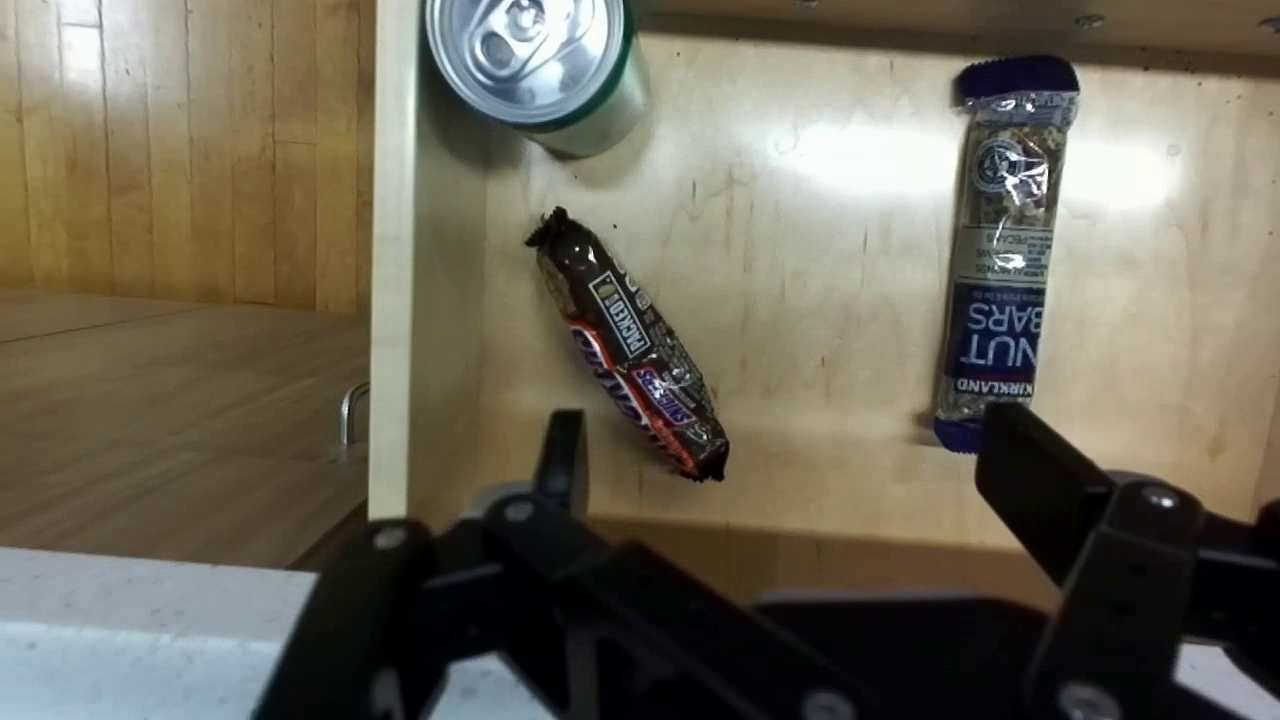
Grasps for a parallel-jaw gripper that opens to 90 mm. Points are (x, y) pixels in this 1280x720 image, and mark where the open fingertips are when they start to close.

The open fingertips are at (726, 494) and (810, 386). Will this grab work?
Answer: No

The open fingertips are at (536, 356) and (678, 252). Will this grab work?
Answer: No

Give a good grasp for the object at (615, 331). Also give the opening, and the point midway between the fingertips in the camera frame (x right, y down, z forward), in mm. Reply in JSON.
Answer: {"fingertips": [[579, 383], [690, 309]], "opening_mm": 57, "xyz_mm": [-5, -2, 310]}

